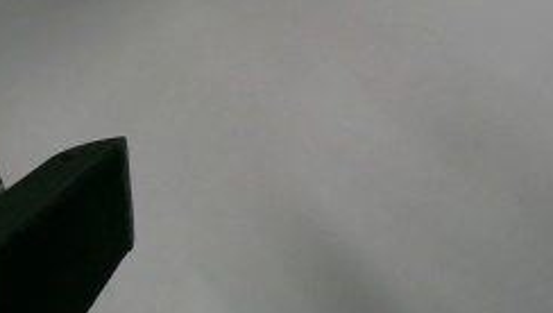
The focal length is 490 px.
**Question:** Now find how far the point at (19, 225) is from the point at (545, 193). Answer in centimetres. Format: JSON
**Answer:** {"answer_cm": 14.6}

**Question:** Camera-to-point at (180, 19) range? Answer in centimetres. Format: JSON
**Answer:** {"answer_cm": 28.3}

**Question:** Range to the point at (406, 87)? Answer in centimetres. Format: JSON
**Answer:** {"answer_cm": 19.6}

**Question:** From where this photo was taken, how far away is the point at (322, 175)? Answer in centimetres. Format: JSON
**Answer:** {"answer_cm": 18.7}

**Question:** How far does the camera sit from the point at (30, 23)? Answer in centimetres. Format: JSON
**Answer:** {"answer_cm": 34.3}

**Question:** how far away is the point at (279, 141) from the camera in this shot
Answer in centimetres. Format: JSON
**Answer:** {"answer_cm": 20.3}

